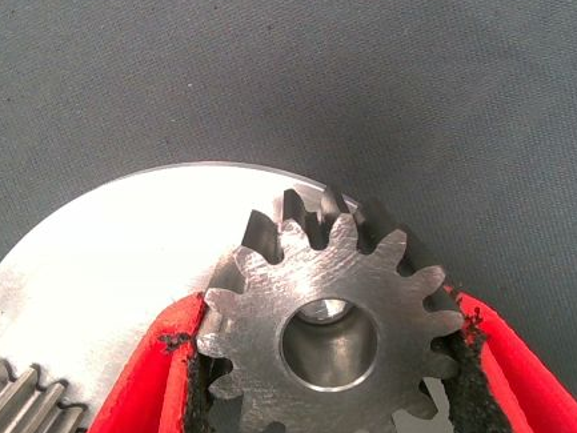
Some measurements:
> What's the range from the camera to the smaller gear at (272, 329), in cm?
7.8 centimeters
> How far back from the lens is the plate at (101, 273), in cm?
12.4 centimeters
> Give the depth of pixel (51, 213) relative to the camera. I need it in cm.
12.6 centimeters
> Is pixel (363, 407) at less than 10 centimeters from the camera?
yes
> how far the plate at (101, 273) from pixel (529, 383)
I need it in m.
0.095 meters
